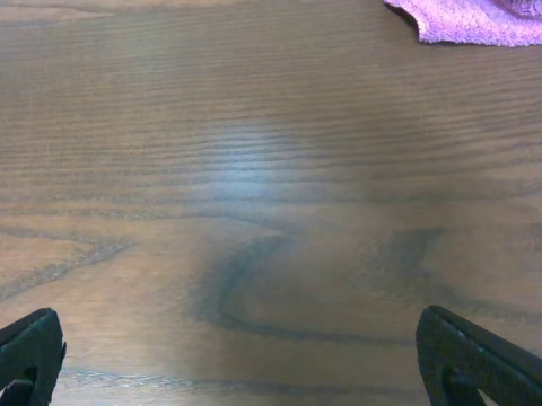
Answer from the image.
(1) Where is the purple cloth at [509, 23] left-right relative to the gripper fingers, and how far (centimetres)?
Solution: Right: 17.1 cm
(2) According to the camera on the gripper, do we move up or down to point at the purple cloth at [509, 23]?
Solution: Up
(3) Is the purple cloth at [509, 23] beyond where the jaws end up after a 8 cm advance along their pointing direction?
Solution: Yes
